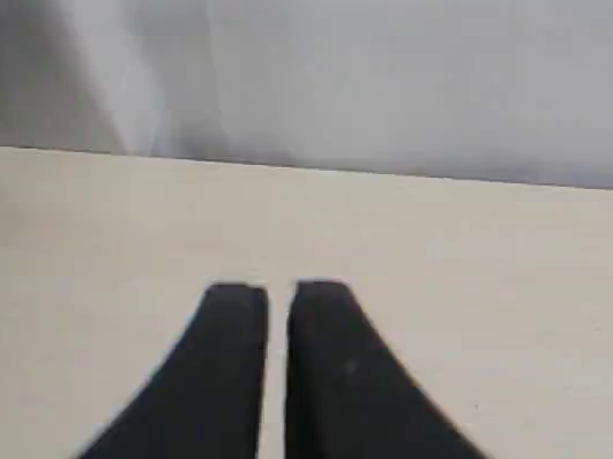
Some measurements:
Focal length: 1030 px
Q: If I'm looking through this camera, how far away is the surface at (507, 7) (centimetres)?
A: 69.9 cm
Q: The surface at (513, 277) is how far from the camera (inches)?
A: 24.1 in
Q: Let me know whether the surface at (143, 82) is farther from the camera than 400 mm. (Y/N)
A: Y
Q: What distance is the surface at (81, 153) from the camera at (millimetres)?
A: 894 mm
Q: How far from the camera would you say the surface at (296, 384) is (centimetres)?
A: 10.5 cm
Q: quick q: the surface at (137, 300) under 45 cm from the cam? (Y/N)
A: N
